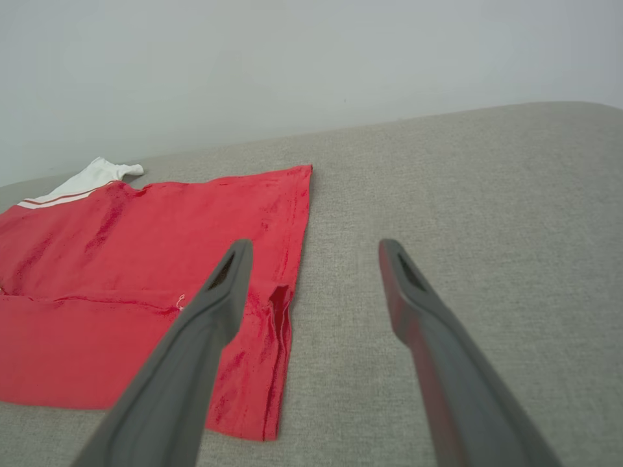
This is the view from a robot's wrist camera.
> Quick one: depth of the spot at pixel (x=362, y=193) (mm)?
302
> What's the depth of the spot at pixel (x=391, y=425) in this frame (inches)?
6.8
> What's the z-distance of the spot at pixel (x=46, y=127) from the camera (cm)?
63.5
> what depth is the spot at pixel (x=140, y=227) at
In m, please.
0.326
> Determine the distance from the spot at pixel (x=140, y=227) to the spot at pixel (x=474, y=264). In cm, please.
31.2
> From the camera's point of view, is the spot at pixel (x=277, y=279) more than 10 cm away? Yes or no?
yes
